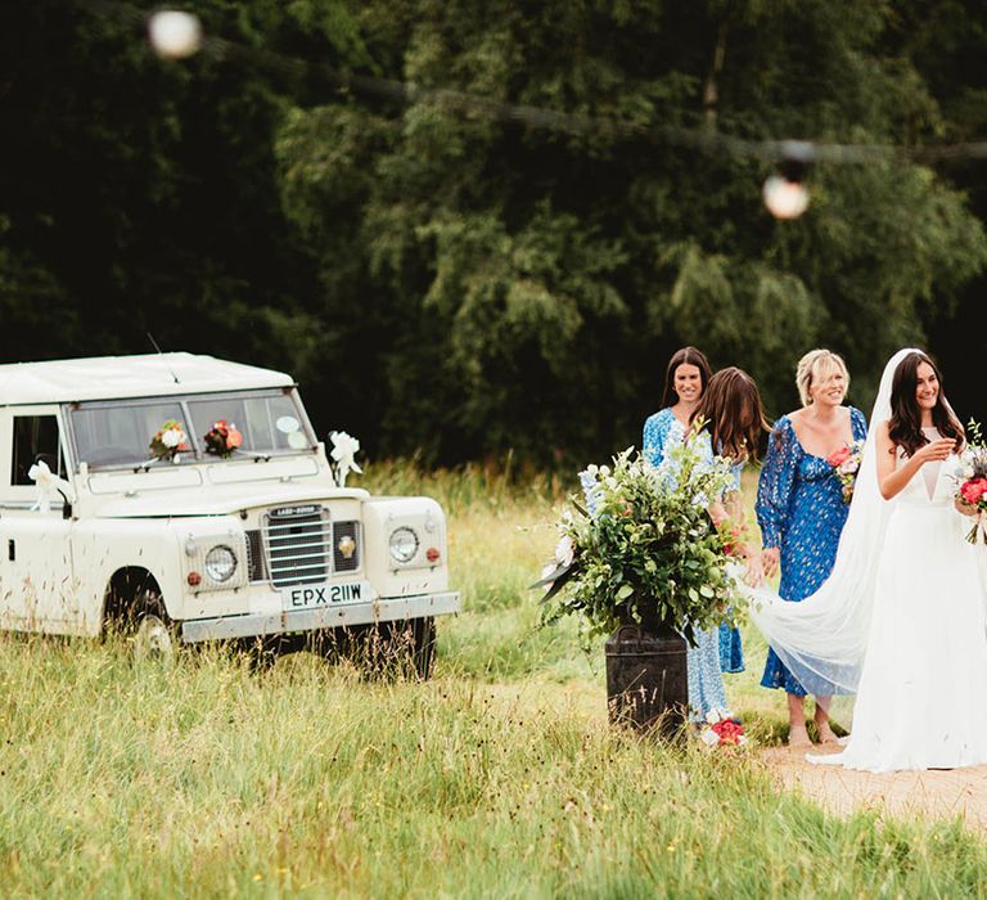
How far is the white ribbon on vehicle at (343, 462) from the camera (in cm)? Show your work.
Edges: (339, 431), (345, 487)
Physical span ≈ 36.9 cm
Span in pixels = √((345 - 339)² + (487 - 431)²) = 56 px
Focal length ≈ 3160 px
Depth = focal length × physical span / span in pixels = 3160 × 36.9 / 56 = 2082.2 cm
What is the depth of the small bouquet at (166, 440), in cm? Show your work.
Edges: (171, 419), (171, 461)
Physical span ≈ 26.4 cm
Span in pixels = 461 - 419 = 42 px
Depth = focal length × physical span / span in pixels = 3160 × 26.4 / 42 = 1986.3 cm
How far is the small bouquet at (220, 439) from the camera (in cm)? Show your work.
Edges: (203, 438), (242, 438)
Physical span ≈ 25.5 cm
Span in pixels = 242 - 203 = 39 px
Depth = focal length × physical span / span in pixels = 3160 × 25.5 / 39 = 2066.2 cm
